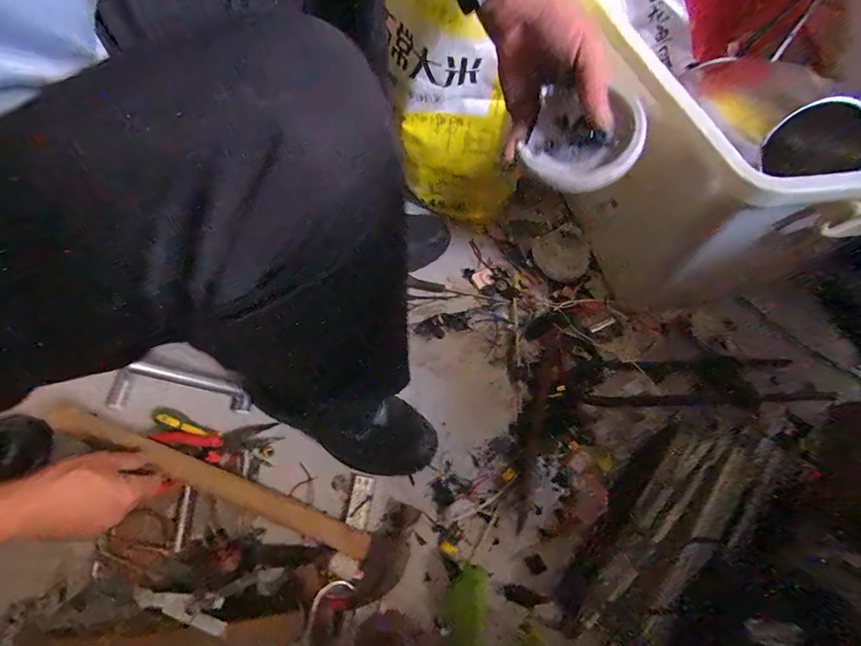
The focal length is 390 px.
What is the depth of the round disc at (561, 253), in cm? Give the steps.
Endpoints: (538, 267), (587, 243)
Physical size ~ 9.4 cm
Size in pixels = sqrt((587 - 538)**2 + (267 - 243)**2) = 55 px
Depth = focal length * physical size / size in pixels = 390 * 9.4 / 55 = 66.7 cm
